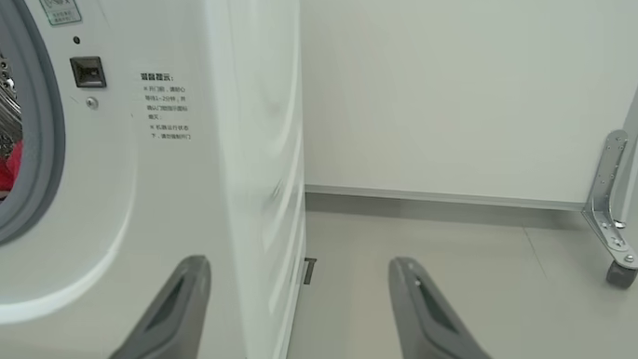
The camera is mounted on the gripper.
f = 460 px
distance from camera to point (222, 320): 37.7cm.
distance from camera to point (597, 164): 88.5cm.
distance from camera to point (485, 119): 86.0cm.
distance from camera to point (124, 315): 38.2cm.
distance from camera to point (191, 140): 30.3cm.
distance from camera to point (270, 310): 49.4cm.
